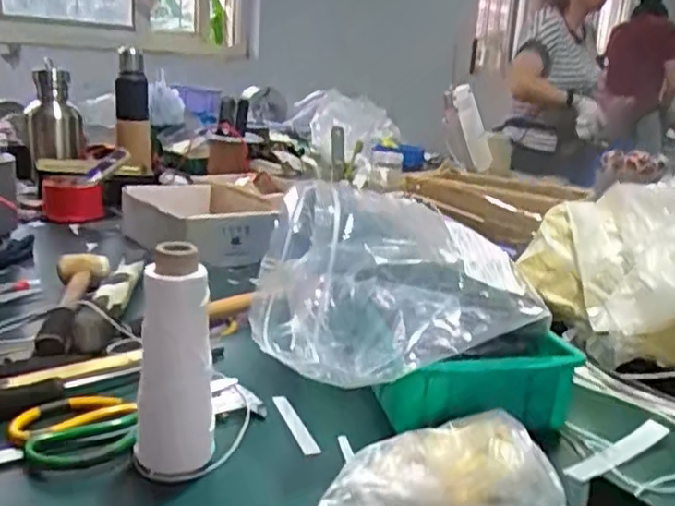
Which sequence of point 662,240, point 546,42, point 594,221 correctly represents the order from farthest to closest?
point 546,42
point 594,221
point 662,240

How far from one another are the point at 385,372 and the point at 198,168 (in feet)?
3.27

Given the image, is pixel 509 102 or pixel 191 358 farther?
pixel 509 102

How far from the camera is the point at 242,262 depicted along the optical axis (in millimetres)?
1034

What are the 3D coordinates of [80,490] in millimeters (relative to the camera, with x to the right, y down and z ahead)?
(-190, 176, 513)

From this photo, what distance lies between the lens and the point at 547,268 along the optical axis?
836 millimetres

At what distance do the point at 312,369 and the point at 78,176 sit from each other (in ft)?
3.02

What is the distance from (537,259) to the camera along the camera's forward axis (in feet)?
2.77

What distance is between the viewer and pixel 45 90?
137.6 cm

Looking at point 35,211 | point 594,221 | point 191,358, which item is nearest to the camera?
point 191,358

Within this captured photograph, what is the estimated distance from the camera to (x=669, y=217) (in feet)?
2.34

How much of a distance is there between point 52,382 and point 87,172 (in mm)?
812

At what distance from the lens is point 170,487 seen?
52.6 centimetres

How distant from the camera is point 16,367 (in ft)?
2.12

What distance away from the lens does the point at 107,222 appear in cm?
119.9

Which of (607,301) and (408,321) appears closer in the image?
(408,321)

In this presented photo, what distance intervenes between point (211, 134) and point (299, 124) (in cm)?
61.7

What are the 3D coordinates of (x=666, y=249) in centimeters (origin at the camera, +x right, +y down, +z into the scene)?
(33.7, -0.3, 70.8)

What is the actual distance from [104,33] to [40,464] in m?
1.84

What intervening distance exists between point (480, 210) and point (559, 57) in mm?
1204

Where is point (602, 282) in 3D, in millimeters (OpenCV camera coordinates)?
(291, 32, 758)

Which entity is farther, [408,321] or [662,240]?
[662,240]

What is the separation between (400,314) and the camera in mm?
619
